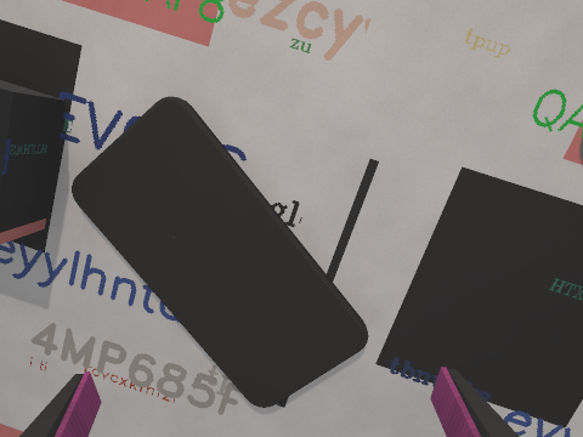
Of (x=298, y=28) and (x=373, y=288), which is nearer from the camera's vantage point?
(x=298, y=28)

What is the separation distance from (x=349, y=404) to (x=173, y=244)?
126 millimetres

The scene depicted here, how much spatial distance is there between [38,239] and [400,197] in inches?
7.29

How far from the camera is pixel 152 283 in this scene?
182 millimetres

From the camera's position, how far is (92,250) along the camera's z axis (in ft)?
0.617

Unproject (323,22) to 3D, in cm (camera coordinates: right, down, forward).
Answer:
(1.3, -8.5, 16.4)

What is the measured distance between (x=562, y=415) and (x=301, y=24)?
0.755 ft

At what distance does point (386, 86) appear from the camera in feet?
0.554

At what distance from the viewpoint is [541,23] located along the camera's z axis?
16.3 centimetres

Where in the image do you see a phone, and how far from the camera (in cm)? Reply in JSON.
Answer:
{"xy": [218, 254], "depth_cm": 17.8}

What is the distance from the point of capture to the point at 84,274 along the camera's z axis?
191 millimetres

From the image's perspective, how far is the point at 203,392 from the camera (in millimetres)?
204

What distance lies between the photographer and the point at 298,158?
0.176 meters

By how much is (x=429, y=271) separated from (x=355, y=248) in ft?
0.122

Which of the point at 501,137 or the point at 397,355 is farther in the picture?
the point at 397,355

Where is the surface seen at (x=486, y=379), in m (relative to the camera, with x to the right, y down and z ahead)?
(0.098, 0.081, 0.198)

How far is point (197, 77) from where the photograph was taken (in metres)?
0.169

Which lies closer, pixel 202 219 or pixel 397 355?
pixel 202 219
